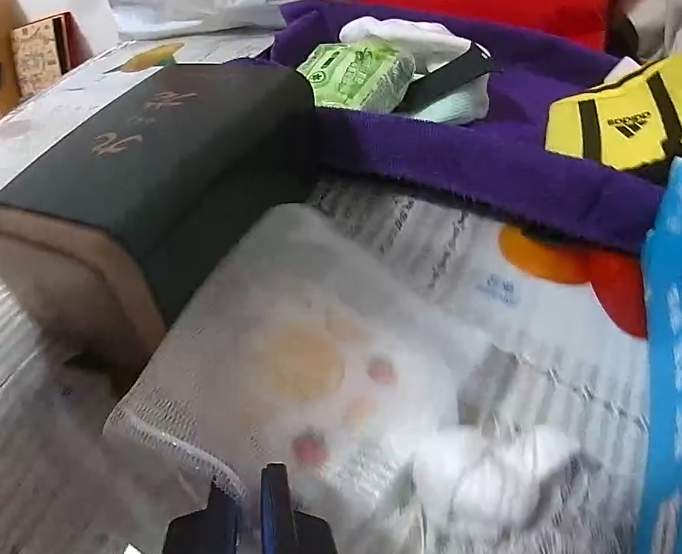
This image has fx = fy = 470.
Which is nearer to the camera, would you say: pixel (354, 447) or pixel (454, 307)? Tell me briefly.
Pretty sure it's pixel (354, 447).

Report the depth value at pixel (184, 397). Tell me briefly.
119 millimetres, roughly.

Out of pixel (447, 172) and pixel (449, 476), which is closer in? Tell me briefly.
That's pixel (449, 476).

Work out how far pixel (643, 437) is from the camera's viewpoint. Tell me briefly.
The depth is 131 millimetres.

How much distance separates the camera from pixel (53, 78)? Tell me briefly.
Maybe 667 millimetres.

